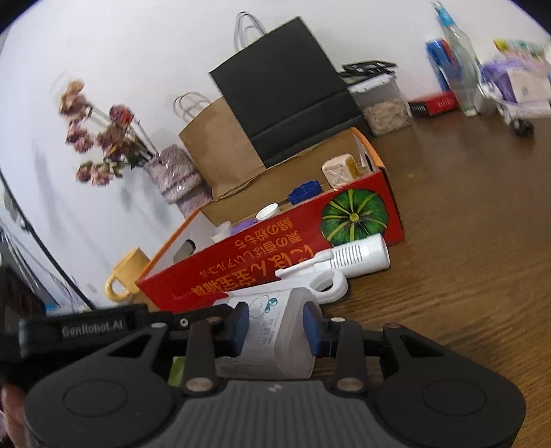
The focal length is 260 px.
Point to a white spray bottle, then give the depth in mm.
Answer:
[344,265], 195 mm

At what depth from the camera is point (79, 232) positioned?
1121 millimetres

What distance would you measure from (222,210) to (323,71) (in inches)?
14.11

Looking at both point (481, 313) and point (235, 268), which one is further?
point (235, 268)

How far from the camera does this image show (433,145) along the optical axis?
1.065ft

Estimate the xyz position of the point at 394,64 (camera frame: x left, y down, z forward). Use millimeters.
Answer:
(-252, -395, 399)

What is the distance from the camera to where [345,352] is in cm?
7.4

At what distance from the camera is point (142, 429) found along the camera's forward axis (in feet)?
0.121

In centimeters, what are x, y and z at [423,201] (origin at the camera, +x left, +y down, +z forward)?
(-15.6, -5.1, 23.7)

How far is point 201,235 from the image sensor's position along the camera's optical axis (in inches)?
18.29

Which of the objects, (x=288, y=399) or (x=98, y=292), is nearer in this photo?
(x=288, y=399)

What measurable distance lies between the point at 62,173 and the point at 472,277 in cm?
147.5

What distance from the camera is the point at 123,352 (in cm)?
7.1

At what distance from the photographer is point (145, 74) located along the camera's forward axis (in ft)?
1.914

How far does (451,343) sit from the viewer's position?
11.6 centimetres

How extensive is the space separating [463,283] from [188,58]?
0.785 meters

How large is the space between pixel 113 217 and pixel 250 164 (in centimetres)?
76.4

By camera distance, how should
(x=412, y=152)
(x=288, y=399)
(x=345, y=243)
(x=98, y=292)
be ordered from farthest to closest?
1. (x=98, y=292)
2. (x=412, y=152)
3. (x=345, y=243)
4. (x=288, y=399)
